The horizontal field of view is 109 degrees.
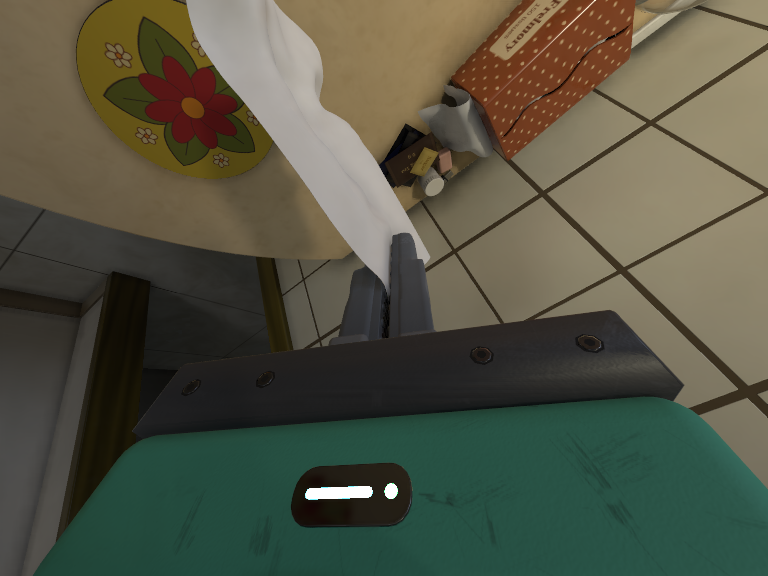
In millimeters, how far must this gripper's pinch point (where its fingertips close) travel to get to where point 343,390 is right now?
102

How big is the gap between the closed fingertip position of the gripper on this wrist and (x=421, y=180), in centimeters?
33.2

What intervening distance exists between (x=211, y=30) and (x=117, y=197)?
326 millimetres

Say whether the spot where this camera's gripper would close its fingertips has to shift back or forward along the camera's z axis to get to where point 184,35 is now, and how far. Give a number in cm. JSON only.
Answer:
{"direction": "forward", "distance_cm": 8.3}

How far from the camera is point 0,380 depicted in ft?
3.245

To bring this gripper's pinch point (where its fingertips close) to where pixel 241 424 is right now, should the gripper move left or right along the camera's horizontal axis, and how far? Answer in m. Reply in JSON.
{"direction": "left", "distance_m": 0.035}

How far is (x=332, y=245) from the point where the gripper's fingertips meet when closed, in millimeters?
377

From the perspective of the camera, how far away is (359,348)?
6.8cm

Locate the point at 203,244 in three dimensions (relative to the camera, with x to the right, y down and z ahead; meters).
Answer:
(-0.269, -0.065, 0.410)

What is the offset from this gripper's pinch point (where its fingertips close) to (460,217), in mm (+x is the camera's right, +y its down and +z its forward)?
(124, -98, 312)

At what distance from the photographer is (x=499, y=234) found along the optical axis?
1.383 ft

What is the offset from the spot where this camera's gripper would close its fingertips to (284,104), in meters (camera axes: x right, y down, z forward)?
(-0.044, -0.052, -0.043)

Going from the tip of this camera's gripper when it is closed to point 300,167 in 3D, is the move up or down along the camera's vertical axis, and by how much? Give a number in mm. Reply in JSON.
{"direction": "up", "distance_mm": 24}

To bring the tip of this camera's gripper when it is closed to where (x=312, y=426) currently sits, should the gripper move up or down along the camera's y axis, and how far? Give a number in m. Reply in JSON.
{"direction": "down", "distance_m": 0.047}

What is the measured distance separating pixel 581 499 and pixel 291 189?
0.421m

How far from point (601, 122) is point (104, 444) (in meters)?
1.535

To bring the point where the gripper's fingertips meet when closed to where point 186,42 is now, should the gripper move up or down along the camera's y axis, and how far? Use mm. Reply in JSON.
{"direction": "up", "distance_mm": 192}

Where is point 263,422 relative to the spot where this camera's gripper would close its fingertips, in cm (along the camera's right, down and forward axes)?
(-3.0, 4.8, -9.4)

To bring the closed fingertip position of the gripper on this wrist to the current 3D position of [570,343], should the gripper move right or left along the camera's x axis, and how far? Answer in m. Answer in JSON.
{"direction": "right", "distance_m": 0.033}

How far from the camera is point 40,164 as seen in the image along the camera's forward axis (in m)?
0.272
